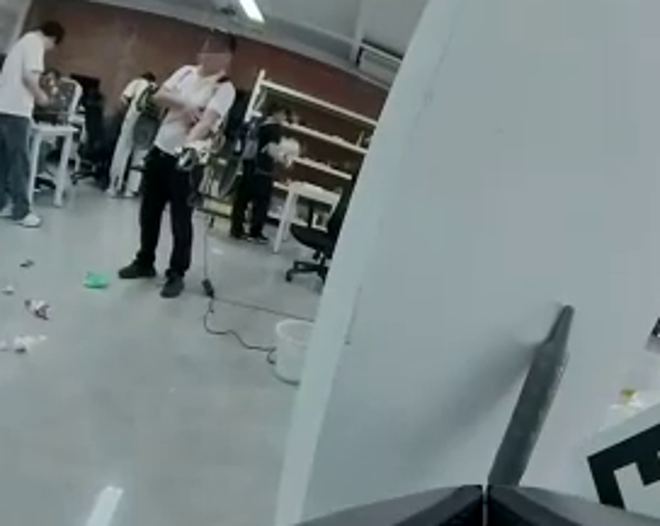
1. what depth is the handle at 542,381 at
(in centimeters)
Somewhere near 17.2 cm.
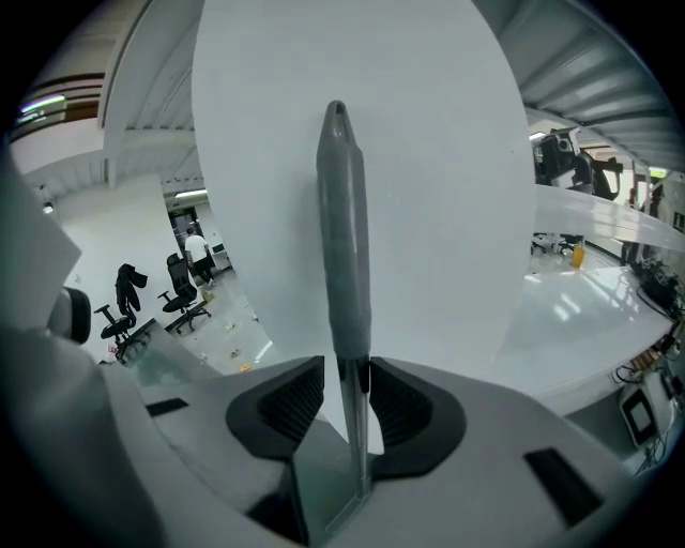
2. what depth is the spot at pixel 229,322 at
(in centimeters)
Somewhere near 194.8 cm.
